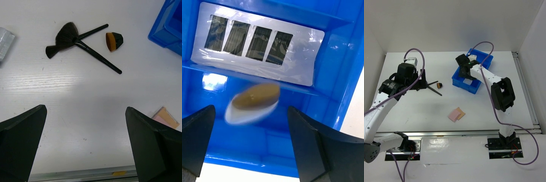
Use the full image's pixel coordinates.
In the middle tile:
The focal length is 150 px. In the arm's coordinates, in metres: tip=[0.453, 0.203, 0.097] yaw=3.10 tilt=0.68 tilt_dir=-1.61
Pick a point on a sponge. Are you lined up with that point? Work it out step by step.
Sponge: at (252, 103)
Spot straight below the gripper: (251, 104)
Gap right in the picture: about 0.002 m
Gap up in the picture: about 0.001 m
Picture right, in the arm's axes = (cos(yaw), sin(yaw)) = (cos(3.10), sin(3.10)) = (-0.999, 0.042)
Picture up, in the arm's axes = (-sin(yaw), cos(yaw)) = (-0.042, -0.999)
Move = gap right * picture right + gap up * picture up = 0.002 * (-0.999, 0.042) + 0.001 * (-0.042, -0.999) = (-0.002, -0.001) m
Goal = tip + move = (0.453, 0.203) + (-0.002, -0.001) = (0.451, 0.202) m
Distance to move = sqrt((-0.002)^2 + (-0.001)^2) = 0.002 m
Lined up (within 0.02 m)? 0.002 < 0.02, so yes
